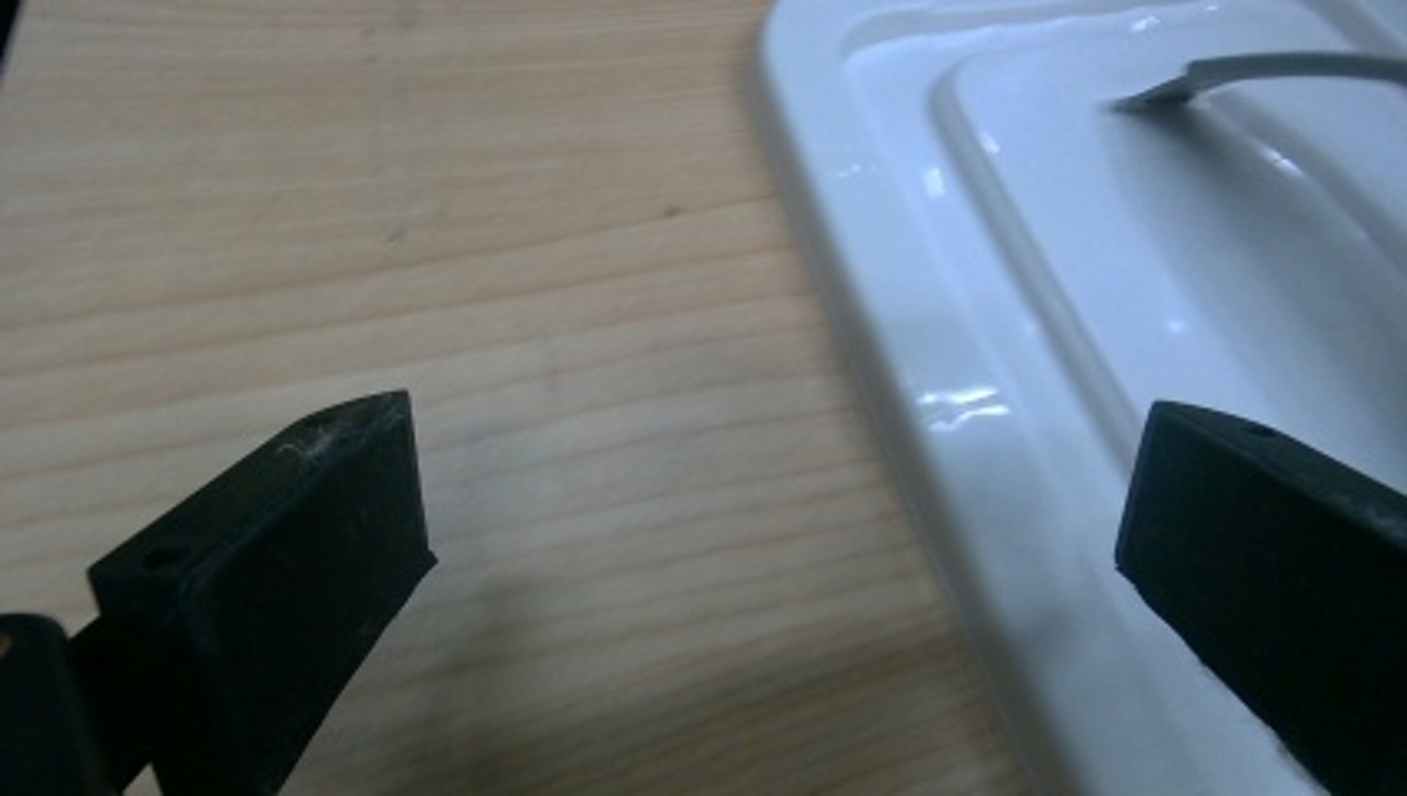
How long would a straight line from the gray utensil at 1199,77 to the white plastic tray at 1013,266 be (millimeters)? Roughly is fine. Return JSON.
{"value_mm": 69}
